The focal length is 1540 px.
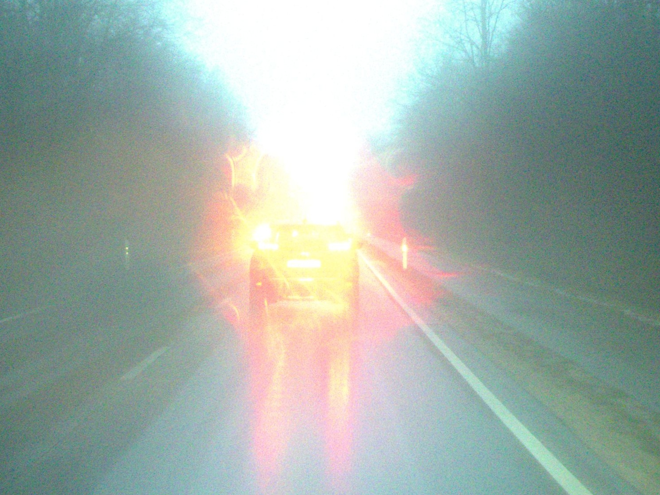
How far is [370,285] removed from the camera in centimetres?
2350

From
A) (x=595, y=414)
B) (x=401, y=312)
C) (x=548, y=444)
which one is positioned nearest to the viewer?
(x=548, y=444)

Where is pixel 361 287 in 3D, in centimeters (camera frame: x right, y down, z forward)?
(48, 61, 2347)

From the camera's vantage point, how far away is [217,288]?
23449 millimetres

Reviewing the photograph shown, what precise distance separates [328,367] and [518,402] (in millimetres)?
10894

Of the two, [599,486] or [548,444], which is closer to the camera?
[599,486]

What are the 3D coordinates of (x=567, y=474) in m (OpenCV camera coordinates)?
(1.45, 1.38, 9.44)

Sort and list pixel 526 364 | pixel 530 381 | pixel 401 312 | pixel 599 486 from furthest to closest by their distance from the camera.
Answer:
pixel 401 312
pixel 526 364
pixel 530 381
pixel 599 486

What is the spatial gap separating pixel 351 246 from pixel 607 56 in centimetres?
2467

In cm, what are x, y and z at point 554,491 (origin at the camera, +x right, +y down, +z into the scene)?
(137, 148, 945)

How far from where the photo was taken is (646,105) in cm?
4358

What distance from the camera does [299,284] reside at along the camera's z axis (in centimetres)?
2343

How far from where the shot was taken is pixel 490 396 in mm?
13833

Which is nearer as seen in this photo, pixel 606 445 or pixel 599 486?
pixel 599 486

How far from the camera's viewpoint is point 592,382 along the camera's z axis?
50.5 feet

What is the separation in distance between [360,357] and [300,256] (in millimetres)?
1776

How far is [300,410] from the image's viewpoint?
23277mm

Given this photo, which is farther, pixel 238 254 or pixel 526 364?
pixel 238 254

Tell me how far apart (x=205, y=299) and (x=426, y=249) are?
26476 millimetres

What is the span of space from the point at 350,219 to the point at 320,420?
3.07 meters

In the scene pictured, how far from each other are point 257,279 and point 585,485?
1469 centimetres

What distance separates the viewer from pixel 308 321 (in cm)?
2350

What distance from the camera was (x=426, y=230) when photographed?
49.3m
